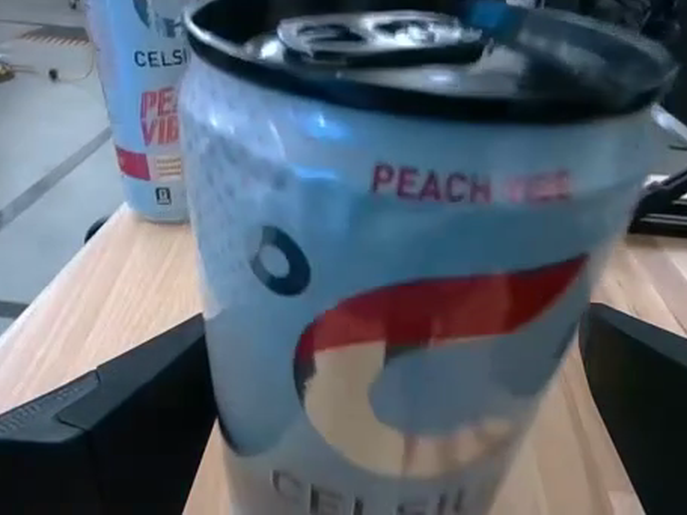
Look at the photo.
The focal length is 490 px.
wrist cam: the silver-white can at (410, 259) above or below the jaws' center line, how far
Answer: 0.036 m up.
